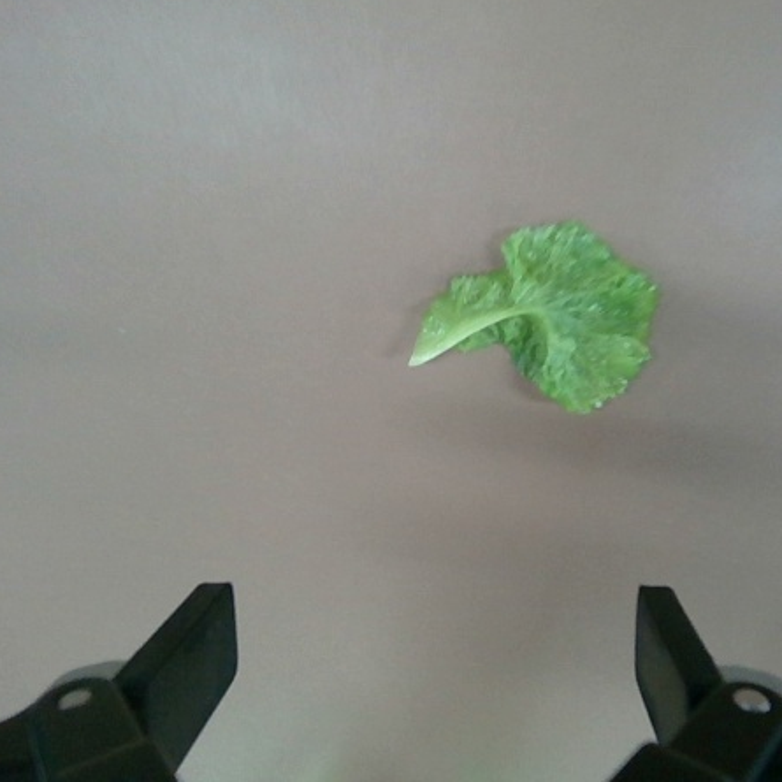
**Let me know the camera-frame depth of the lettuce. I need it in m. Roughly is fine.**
0.47 m

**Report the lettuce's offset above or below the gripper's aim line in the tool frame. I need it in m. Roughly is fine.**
Up 0.07 m

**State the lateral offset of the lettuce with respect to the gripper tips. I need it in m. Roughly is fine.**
Right 0.06 m

